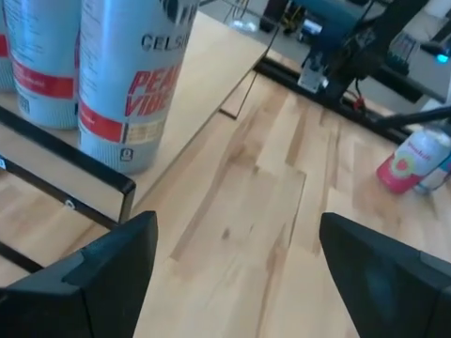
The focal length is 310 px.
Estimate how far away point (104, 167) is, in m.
0.17
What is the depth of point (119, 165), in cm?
20.5
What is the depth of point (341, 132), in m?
0.67
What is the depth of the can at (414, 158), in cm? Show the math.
True size ≈ 6.4 cm
Endpoints: (401, 145), (428, 172)
Apparent size = sqrt((428 - 401)^2 + (172 - 145)^2) = 38 px
Depth = focal length * true size / apparent size = 310 * 6.4 / 38 = 52.2 cm
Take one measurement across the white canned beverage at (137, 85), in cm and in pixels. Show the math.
True size ≈ 5.3 cm
Endpoints: (80, 84), (174, 86)
Apparent size = sqrt((174 - 80)^2 + (86 - 84)^2) = 94 px
